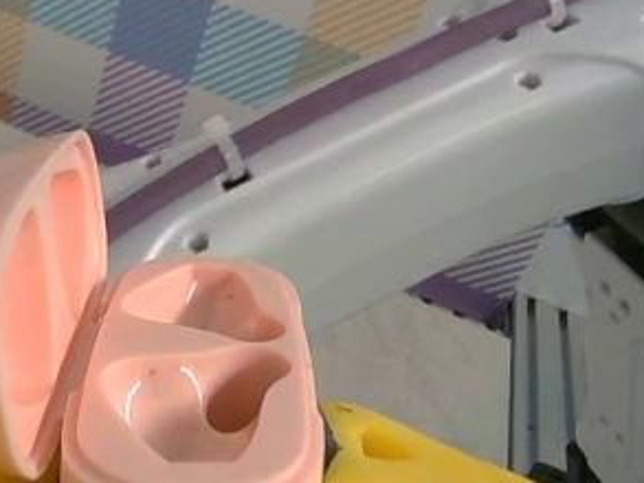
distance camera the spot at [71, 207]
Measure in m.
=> 0.088 m, roughly.
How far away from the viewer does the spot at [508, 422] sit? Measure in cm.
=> 69.7 cm from the camera.
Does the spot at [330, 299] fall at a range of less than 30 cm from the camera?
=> yes
